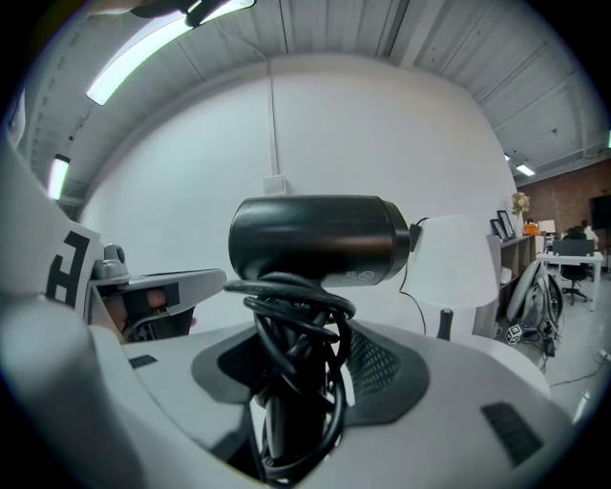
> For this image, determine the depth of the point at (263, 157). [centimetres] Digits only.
55.2
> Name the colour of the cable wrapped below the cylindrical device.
Black
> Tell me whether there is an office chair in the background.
Yes, there is.
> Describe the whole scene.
A wide, fisheye view shows a dark cylindrical device with a cable wrapped around its support, mounted on pale equipment in the foreground. Behind it are a plain wall and a lampshade, with long bright lights on the ceiling. On the right, the room opens onto a work area with shelves, a desk and a chair.
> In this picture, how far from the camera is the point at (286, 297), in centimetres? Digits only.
8.0
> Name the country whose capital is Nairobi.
Kenya
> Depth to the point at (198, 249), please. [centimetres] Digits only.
56.5
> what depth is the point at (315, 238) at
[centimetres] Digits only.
9.4
